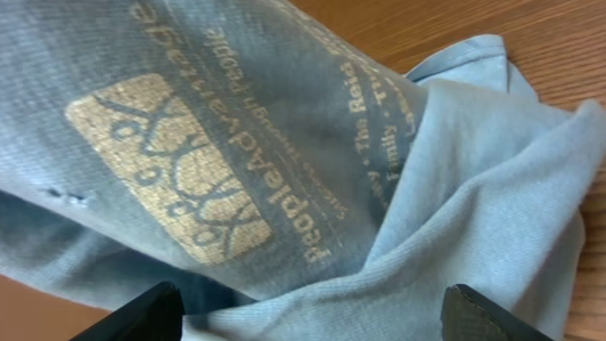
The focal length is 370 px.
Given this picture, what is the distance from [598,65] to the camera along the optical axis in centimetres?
21.7

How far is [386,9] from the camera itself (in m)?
0.364

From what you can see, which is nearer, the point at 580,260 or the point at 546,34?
the point at 580,260

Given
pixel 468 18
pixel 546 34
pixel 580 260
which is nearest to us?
pixel 580 260

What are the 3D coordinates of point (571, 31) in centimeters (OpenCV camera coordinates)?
(17.5, -9.1, 23.4)

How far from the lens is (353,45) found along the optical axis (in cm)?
38.3

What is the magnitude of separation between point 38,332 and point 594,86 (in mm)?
877

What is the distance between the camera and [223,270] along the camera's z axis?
102 mm

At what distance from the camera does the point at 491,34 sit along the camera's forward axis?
26.3 centimetres

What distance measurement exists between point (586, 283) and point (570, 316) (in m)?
0.019

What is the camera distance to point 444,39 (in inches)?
11.95

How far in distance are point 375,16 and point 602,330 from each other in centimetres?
31.5

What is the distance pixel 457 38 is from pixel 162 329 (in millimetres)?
299

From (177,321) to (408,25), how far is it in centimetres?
32.5

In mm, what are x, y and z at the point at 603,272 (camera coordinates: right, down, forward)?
(156, 53, 188)

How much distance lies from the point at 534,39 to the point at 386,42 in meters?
0.133

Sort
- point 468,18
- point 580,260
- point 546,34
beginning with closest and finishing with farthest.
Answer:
1. point 580,260
2. point 546,34
3. point 468,18

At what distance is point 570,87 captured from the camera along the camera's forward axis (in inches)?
8.85

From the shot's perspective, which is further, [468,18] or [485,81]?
[468,18]

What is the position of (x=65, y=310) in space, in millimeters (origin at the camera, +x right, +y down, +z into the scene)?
(-452, 267, 710)

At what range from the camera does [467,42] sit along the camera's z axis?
0.890 ft

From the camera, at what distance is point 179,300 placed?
0.096 metres
